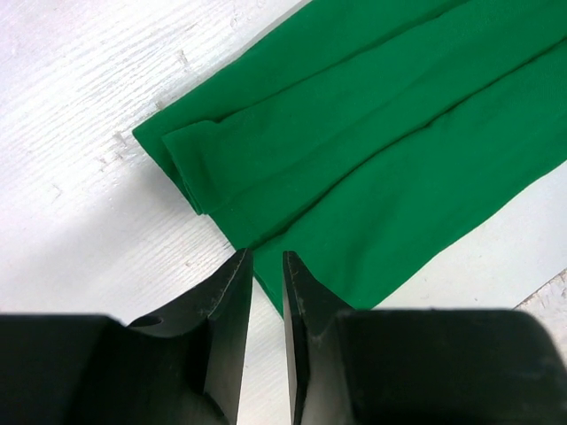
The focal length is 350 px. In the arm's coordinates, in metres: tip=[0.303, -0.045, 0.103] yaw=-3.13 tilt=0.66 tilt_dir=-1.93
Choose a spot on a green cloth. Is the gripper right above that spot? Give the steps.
Green cloth: at (373, 130)
Going straight down, the gripper lands at: (238, 211)
Error right in the image ≈ 0.093 m
Error up in the image ≈ 0.050 m
Image right, in the arm's axes = (cos(yaw), sin(yaw)) = (cos(-3.13), sin(-3.13)) = (-1.000, -0.012)
Image up, in the arm's axes = (-sin(yaw), cos(yaw)) = (0.012, -1.000)
Move = error right × image right + error up × image up = 0.093 × (-1.000, -0.012) + 0.050 × (0.012, -1.000) = (-0.092, -0.051) m
Target = tip + move = (0.303, -0.045) + (-0.092, -0.051) = (0.211, -0.096) m
Distance to move = √((-0.092)² + (-0.051)²) = 0.105 m
Lined up (within 0.02 m)? 0.105 ≥ 0.02, so no
